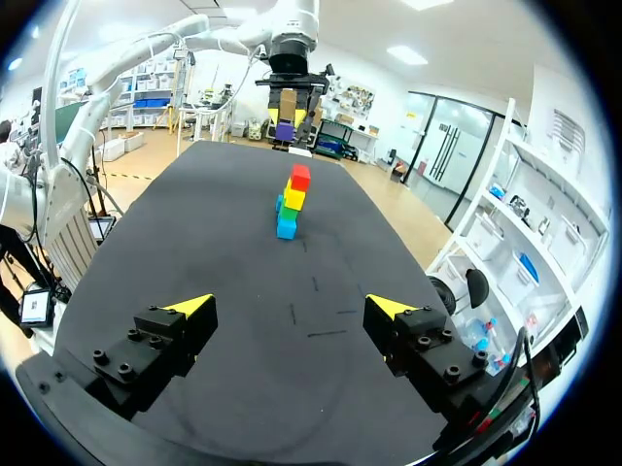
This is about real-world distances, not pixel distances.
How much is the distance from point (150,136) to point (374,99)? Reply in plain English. Measured point to point, point (150,136) and point (374,99) are 16.1ft apart.
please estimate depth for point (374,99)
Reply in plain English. Looking through the camera, point (374,99) is about 12.6ft away.
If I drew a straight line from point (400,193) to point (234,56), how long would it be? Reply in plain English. Between point (400,193) and point (234,56), the distance is 14.4ft.
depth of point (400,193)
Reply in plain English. The distance between the lens and point (400,193) is 11.3ft.
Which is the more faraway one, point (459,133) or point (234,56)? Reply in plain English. Out of point (459,133) and point (234,56), the one further from the camera is point (234,56).
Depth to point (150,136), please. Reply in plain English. Point (150,136) has a depth from the camera of 9.9ft.
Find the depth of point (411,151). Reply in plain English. Point (411,151) appears at a camera distance of 12.8ft.
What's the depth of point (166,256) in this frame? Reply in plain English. From the viewpoint of this photo, point (166,256) is 0.9ft away.
